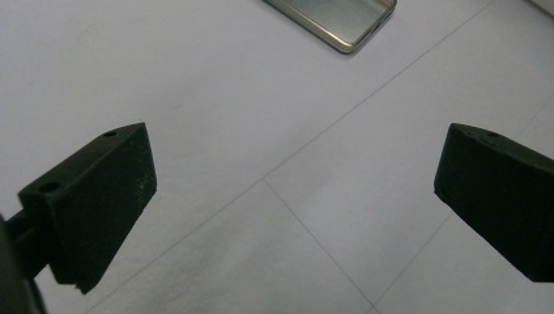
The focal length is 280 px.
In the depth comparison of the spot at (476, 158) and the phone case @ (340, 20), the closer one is the spot at (476, 158).
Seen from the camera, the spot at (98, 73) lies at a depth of 7.4 in.
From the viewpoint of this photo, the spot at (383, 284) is 6.2 in away.
